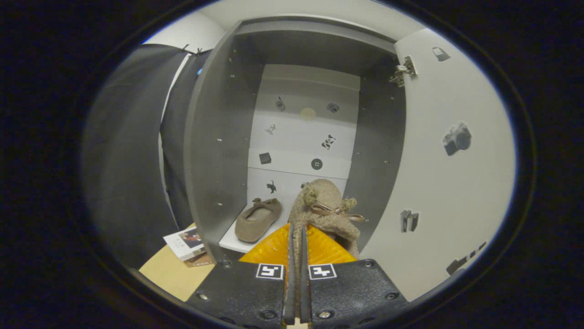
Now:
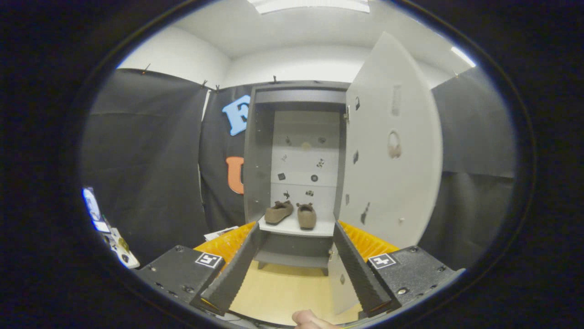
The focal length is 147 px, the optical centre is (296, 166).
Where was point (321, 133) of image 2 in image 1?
[333, 98]
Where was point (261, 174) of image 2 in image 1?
[231, 153]
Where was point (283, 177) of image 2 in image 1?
[267, 159]
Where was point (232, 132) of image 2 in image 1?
hidden
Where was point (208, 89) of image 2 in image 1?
[187, 53]
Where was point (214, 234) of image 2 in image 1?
[176, 238]
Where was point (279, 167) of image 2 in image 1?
[262, 143]
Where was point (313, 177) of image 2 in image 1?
[315, 162]
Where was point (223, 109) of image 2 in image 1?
[199, 71]
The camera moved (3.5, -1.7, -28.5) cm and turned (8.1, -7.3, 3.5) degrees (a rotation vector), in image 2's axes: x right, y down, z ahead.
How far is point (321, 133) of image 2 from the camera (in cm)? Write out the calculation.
In image 1: (333, 98)
Lens distortion: too large to triangulate
Estimated depth ≈ 72.7 cm
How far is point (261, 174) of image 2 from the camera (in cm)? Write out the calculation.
In image 1: (231, 153)
Lens distortion: small
With the camera's turn undone = (231, 153) rotated by (-8.1, 7.3, -3.5) degrees = (252, 177)
Shift in x = 252 - 261 = -9 px, too small to triangulate
Estimated depth ≈ 63.3 cm
